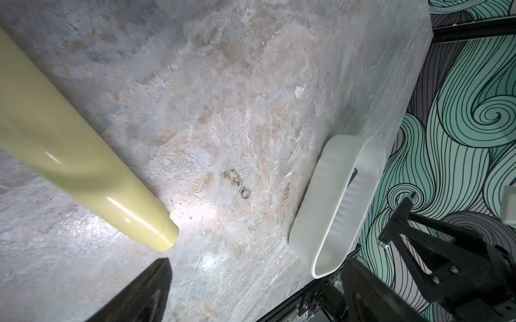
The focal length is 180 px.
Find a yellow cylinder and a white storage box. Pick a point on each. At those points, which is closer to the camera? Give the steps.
Yellow cylinder: pixel (47, 135), depth: about 8.9 cm
White storage box: pixel (328, 223), depth: about 27.1 cm
Compare the depths: 8.9 < 27.1
Closer: yellow cylinder
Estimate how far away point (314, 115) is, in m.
0.279
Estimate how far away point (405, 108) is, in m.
0.587
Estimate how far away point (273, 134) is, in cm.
23.4
